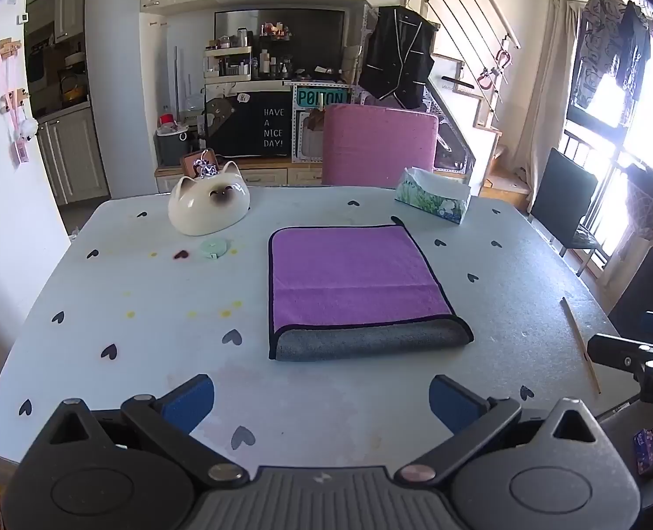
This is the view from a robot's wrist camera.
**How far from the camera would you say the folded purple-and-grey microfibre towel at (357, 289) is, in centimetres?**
It's about 52.4 centimetres away.

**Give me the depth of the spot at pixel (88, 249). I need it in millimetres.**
569 millimetres or so.

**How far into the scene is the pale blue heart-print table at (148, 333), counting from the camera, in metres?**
Somewhere near 0.421 metres.

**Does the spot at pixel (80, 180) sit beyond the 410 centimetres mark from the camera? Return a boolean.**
False

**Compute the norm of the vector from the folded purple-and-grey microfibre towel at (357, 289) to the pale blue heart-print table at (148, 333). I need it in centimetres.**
Roughly 33.5 centimetres.

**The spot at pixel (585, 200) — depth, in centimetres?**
It's 130.7 centimetres away.

